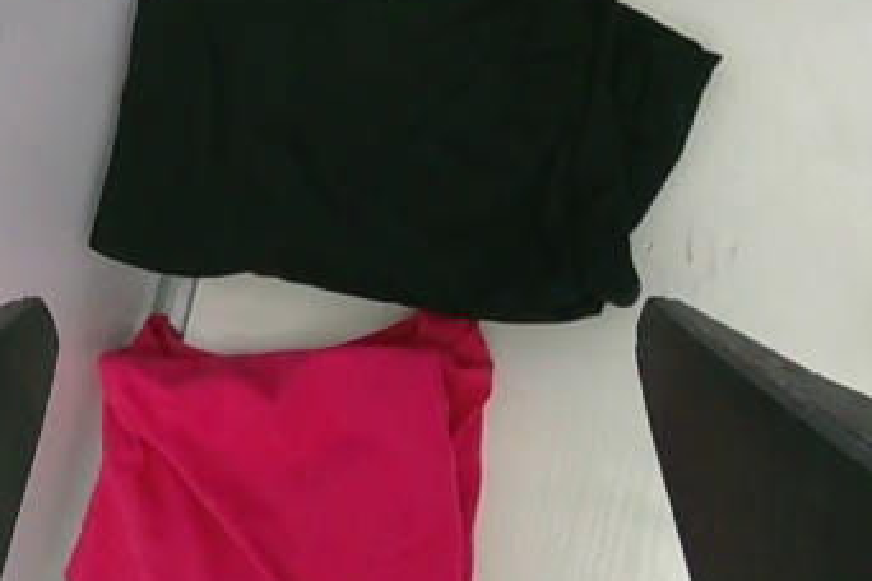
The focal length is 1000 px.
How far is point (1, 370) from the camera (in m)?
0.128
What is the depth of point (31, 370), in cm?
13.9
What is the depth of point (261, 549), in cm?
49.9
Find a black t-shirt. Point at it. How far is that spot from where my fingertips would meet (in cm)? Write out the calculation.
Where the fingertips would meet: at (341, 317), depth ~ 14.9 cm
Black t-shirt: at (457, 141), depth ~ 51.3 cm
Ahead = object depth - fingertip depth = 51.3 - 14.9 = 36.4 cm
Right of the fingertips ~ 5.5 cm
Down from the fingertips ~ -4.8 cm
Total distance = sqrt(ahead**2 + right**2 + down**2) = sqrt(36.4**2 + 5.5**2 + (-4.8)**2) = 37.1 cm
